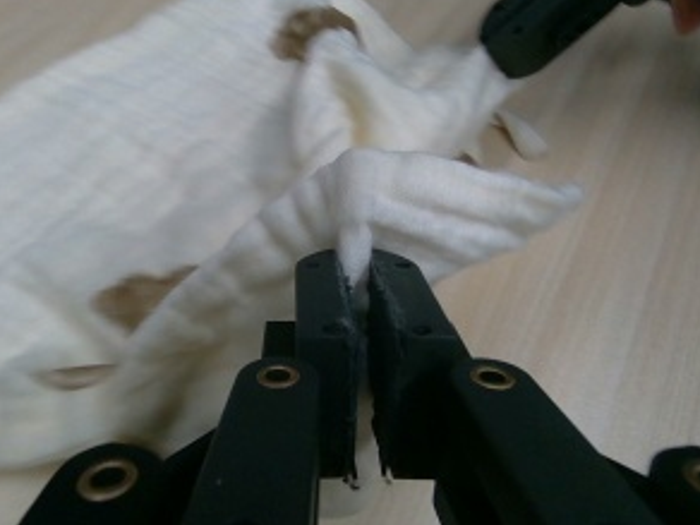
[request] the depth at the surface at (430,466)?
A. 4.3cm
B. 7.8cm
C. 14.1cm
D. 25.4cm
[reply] B
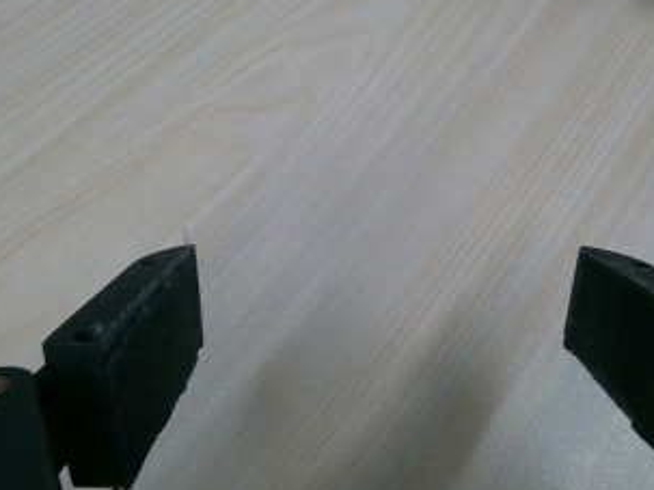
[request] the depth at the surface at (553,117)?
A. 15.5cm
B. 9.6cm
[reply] A
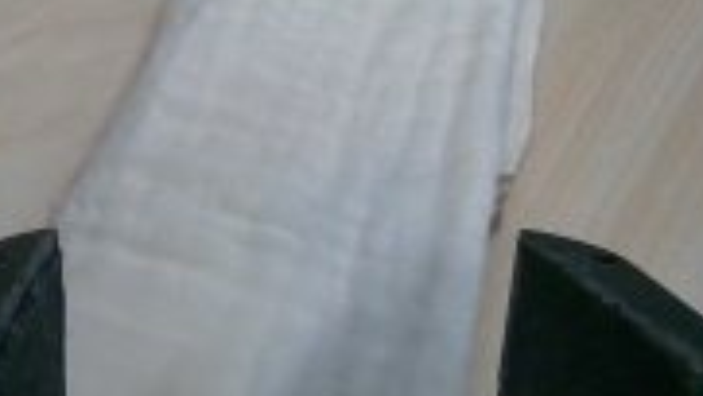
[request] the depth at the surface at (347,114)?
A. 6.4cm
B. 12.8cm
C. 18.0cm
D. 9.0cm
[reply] C
